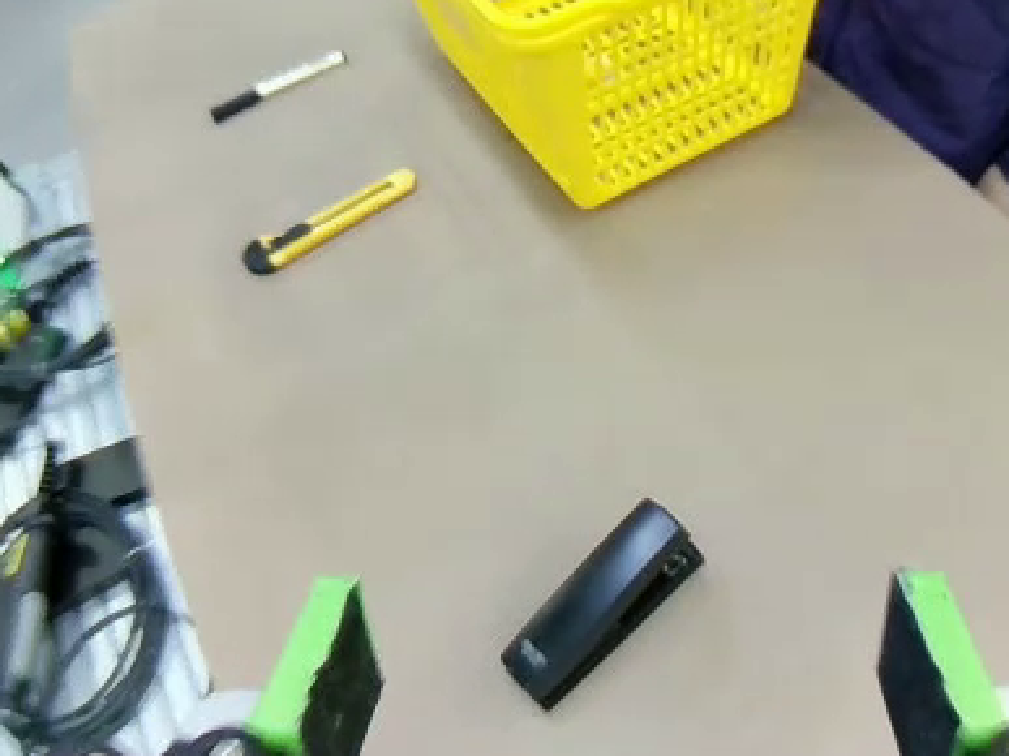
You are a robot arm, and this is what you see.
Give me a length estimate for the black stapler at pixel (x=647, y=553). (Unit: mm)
112
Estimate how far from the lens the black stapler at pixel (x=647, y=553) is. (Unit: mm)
455
